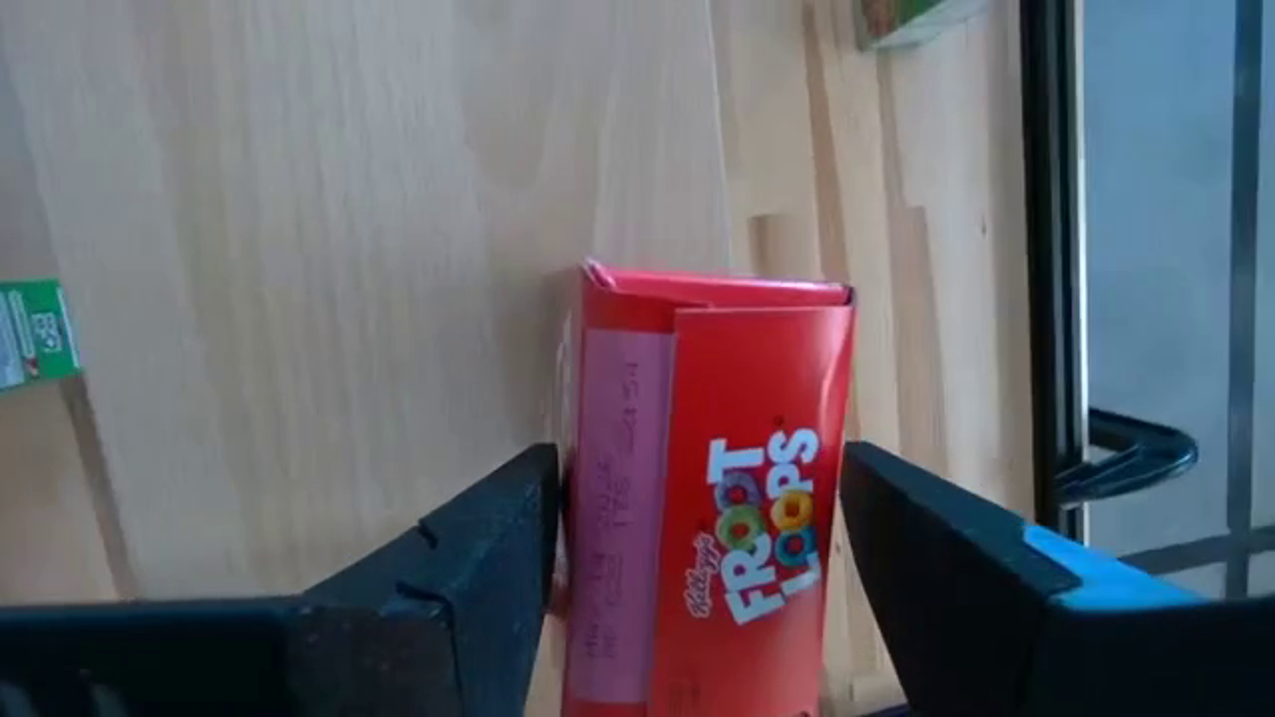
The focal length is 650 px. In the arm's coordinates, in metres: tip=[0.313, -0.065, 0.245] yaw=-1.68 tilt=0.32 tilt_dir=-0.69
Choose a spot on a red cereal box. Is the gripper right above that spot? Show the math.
Red cereal box: at (708, 500)
Where the gripper would land: (712, 470)
Gap right in the picture ≈ -0.005 m
Gap up in the picture ≈ 0.000 m
Picture right, in the arm's axes = (cos(yaw), sin(yaw)) = (cos(-1.68), sin(-1.68)) = (-0.109, -0.994)
Picture up, in the arm's axes = (-sin(yaw), cos(yaw)) = (0.994, -0.109)
Move = gap right × picture right + gap up × picture up = -0.005 × (-0.109, -0.994) + 0.000 × (0.994, -0.109) = (0.001, 0.005) m
New position = tip + move = (0.313, -0.065) + (0.001, 0.005) = (0.314, -0.060) m
Length of the move = √(0.001² + 0.005²) = 0.005 m
Lined up (within 0.02 m)? 0.005 < 0.02, so yes
